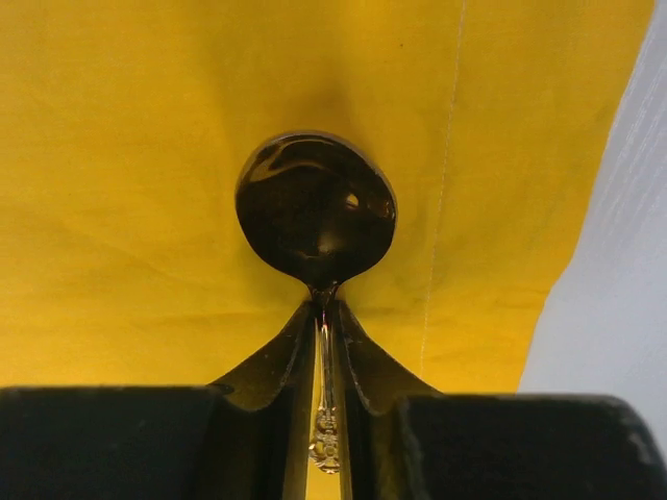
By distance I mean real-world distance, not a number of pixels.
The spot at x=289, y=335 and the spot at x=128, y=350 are 8.8 centimeters apart.
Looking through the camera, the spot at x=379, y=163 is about 11.0 centimeters away.
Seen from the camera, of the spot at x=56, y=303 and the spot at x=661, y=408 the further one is the spot at x=661, y=408.
